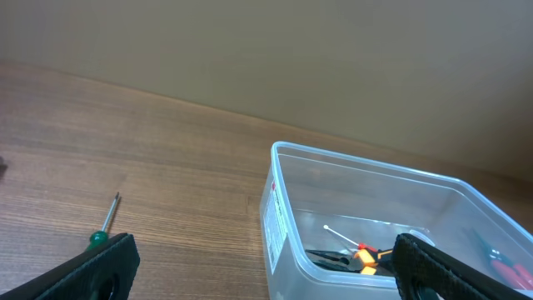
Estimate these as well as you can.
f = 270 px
Moving forward 18 centimetres along where it's aimed, does the hand stay short of the green screwdriver? Write 1 for yes and 0 for no.
0
The container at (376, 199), left of the hand or right of it?
right
How far in front of the tool tip does the container sit along the gripper's pointing direction, ignoring sideways offset in centimeters? No need to be exact. Digits only.
25
